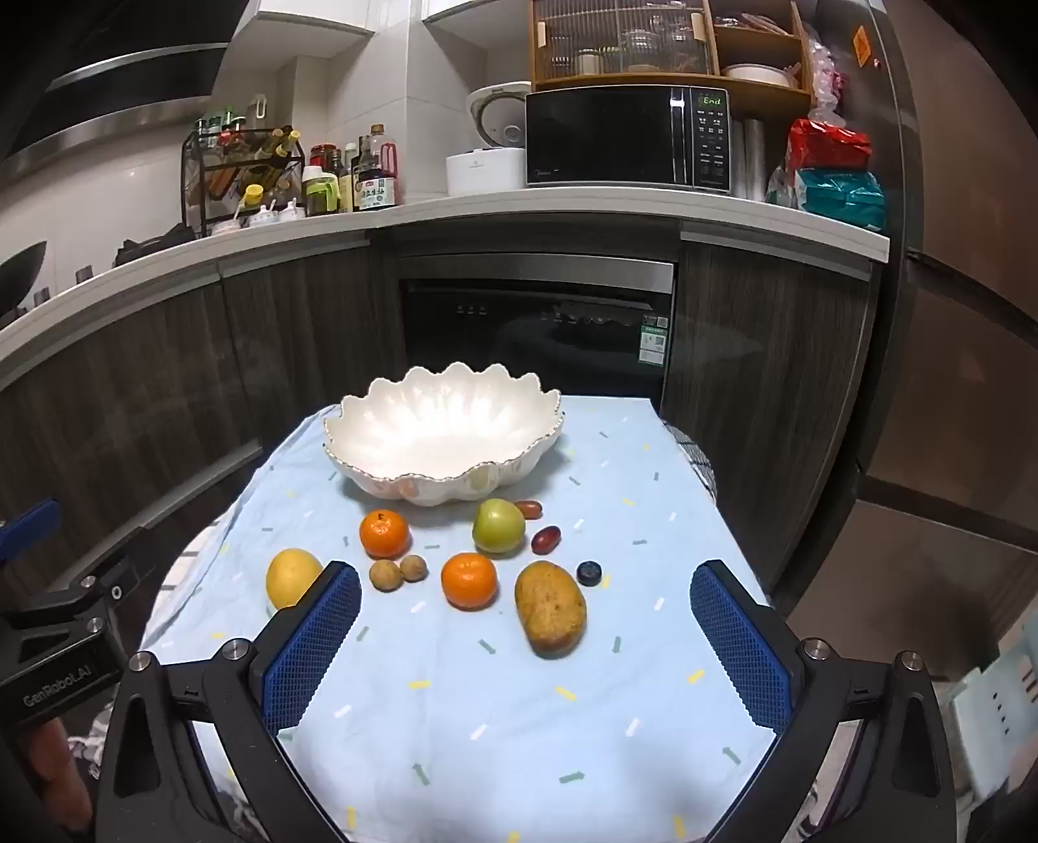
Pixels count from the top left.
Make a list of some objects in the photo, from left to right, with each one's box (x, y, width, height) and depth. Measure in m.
yellow lemon: [265, 548, 57, 62]; 0.258 m
white scalloped bowl: [324, 362, 239, 144]; 0.526 m
small brown longan: [369, 560, 34, 32]; 0.303 m
small brown longan: [400, 554, 28, 28]; 0.317 m
white rice cooker: [446, 81, 85, 115]; 0.863 m
green apple: [472, 499, 53, 55]; 0.334 m
brown potato: [514, 561, 72, 96]; 0.262 m
black microwave oven: [525, 84, 205, 109]; 0.566 m
blueberry: [576, 560, 26, 27]; 0.313 m

